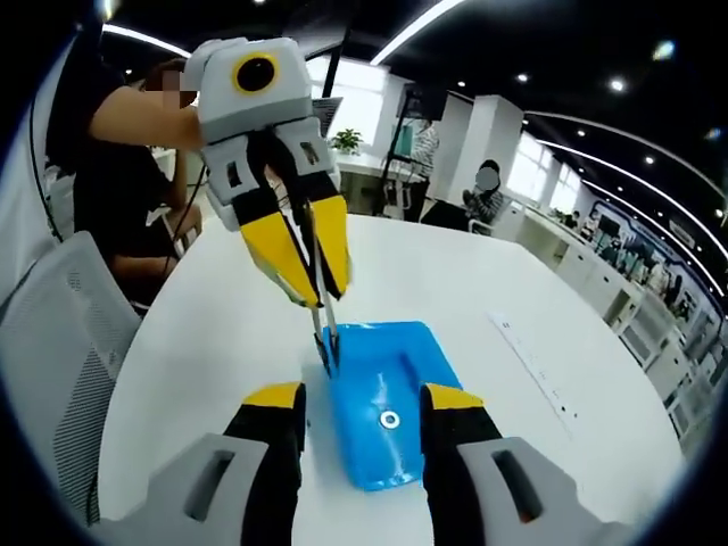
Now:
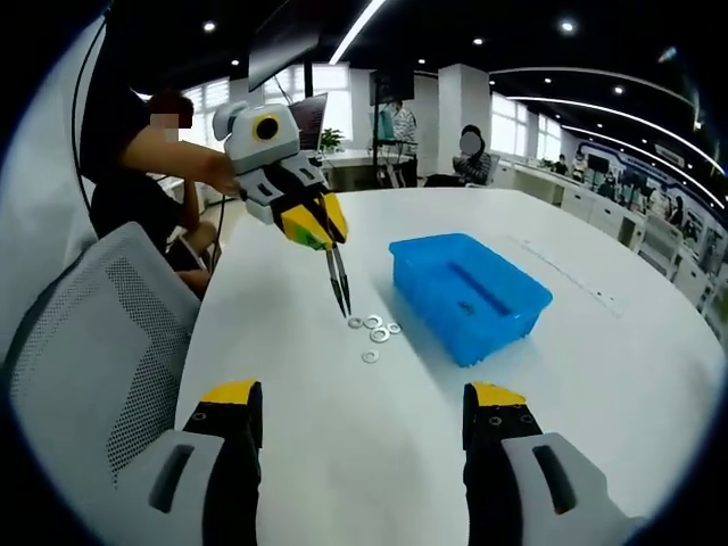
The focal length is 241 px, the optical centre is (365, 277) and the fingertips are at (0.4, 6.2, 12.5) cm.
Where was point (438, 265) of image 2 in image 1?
[384, 355]
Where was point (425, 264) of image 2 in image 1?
[368, 353]
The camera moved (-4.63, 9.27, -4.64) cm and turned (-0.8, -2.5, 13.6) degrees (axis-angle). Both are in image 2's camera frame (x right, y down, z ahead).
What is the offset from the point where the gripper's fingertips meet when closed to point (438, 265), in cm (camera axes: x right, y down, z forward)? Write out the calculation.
Same point in image 1: (384, 355)
Lens distortion: small
Without the rotation = (384, 355) rotated by (0.8, 2.5, -13.6) degrees = (412, 344)
Parallax in y = 344 - 265 = 79 px
Pixels from centre = 344 - 277 = 67 px
Depth = (focal length * move down - pixels from centre * move ahead) / parallax = (241 * 9.27 - 67 * (-4.64)) / 79 = (2234.07 - (-310.88)) / 79 = 2544.95 / 79 = 32.2 cm
Right of the camera ~ 10.2 cm
Down from the camera ~ -1.7 cm
Offset = (right, down, depth) - fingertips = (10.2, -1.7, 32.2) - (0.4, 6.2, 12.5) = (9.8, -7.9, 19.7) cm
Would the fingertips close on that exact spot? no
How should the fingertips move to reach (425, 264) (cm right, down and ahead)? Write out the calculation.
Same point in image 1: (368, 353)
Lens distortion: small
Without the rotation = (368, 353) rotated by (0.8, 2.5, -13.6) degrees = (396, 346)
Parallax in y = 346 - 264 = 82 px
Pixels from centre = 346 - 277 = 69 px
Depth = (focal length * move down - pixels from centre * move ahead) / parallax = (241 * 9.27 - 69 * (-4.64)) / 82 = (2234.07 - (-320.16)) / 82 = 2554.23 / 82 = 31.1 cm
Right of the camera ~ 8.1 cm
Down from the camera ~ -1.7 cm
Offset = (right, down, depth) - fingertips = (8.1, -1.7, 31.1) - (0.4, 6.2, 12.5) = (7.7, -7.9, 18.6) cm
Would the fingertips close on that exact spot? no
